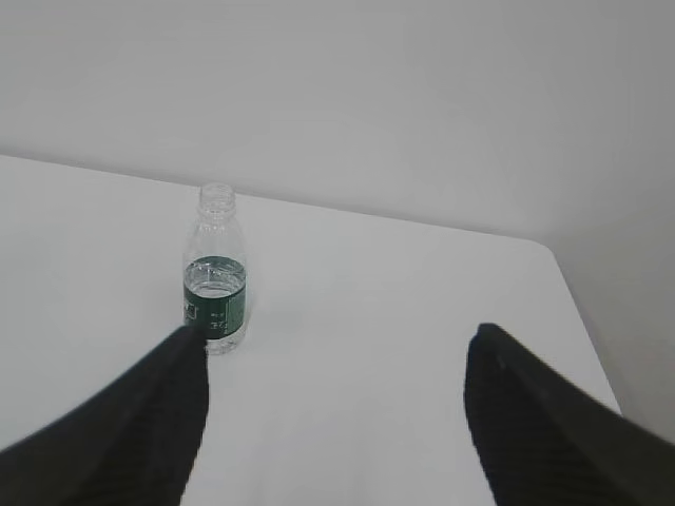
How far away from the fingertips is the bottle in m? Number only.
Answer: 0.353
